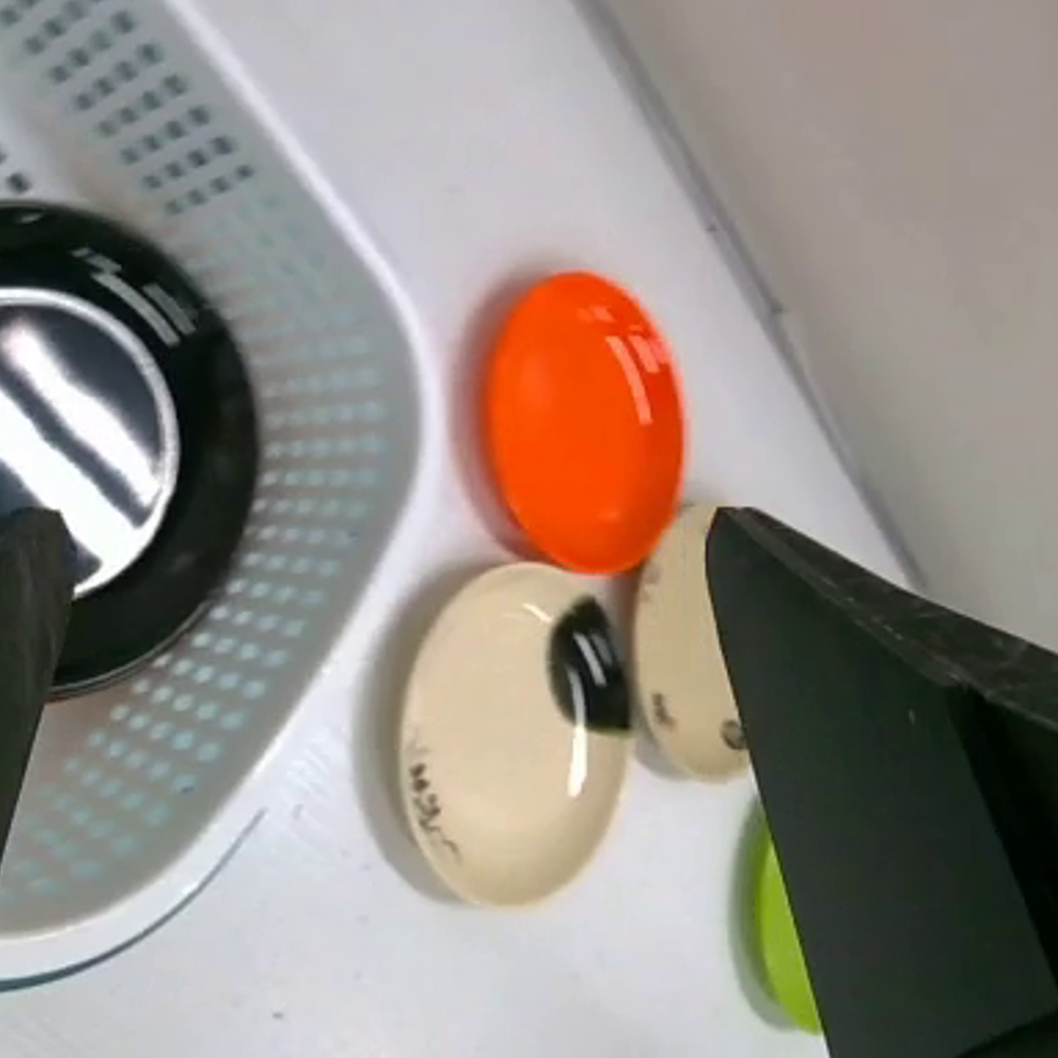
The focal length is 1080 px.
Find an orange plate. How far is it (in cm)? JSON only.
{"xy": [588, 417], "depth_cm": 54.6}
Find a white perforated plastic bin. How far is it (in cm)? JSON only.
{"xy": [323, 257], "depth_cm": 36.6}
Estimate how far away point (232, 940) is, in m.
0.39
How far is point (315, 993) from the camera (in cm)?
41.3
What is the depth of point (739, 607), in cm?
13.8
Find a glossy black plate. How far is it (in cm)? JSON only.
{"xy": [23, 442], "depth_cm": 34.3}
